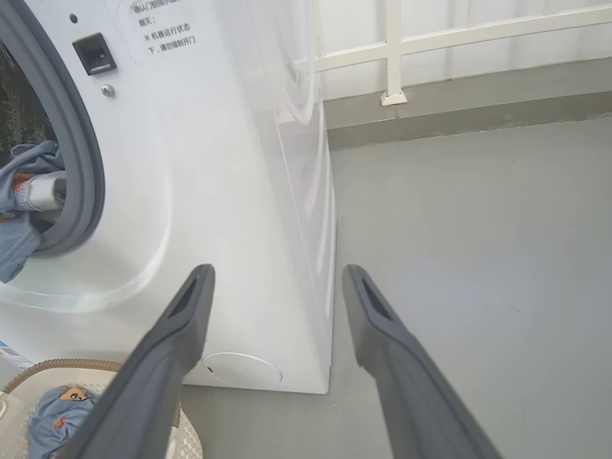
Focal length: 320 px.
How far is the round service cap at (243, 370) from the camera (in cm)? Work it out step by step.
Physical size ~ 9.7 cm
Edges: (207, 368), (280, 372)
Apparent size = sqrt((280 - 207)**2 + (372 - 368)**2) = 73 px
Distance from the camera = focal length * physical size / apparent size = 320 * 9.7 / 73 = 42.5 cm
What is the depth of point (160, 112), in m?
0.200
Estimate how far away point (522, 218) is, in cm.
60.1
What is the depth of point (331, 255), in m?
0.558
